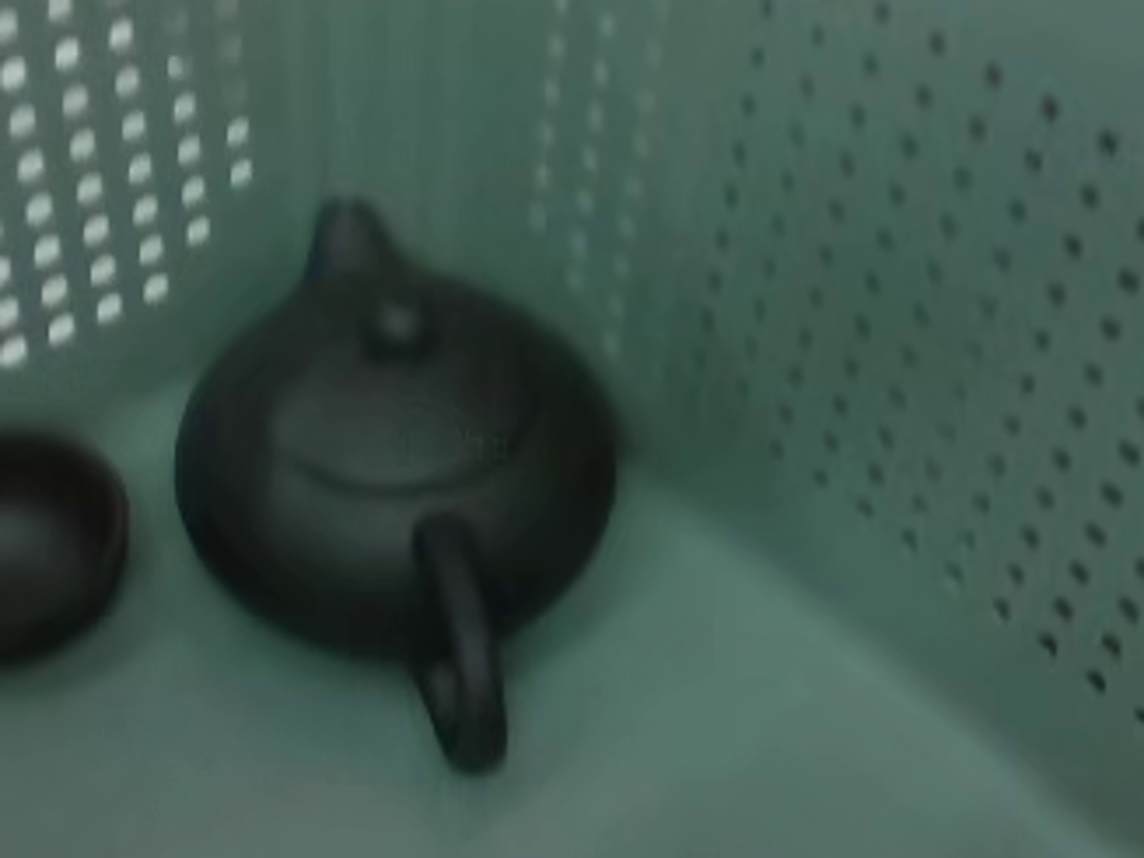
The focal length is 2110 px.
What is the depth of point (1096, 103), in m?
0.301
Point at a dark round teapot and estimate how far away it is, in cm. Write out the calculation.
Pixel: (393, 467)
Edges: (228, 350), (560, 590)
Size in the image = √((560 − 228)² + (590 − 350)²) = 410 px
Real size ≈ 7.7 cm
Depth = focal length × real size / size in the image = 2110 × 7.7 / 410 = 39.6 cm
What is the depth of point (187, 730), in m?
0.380
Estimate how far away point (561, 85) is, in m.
0.380
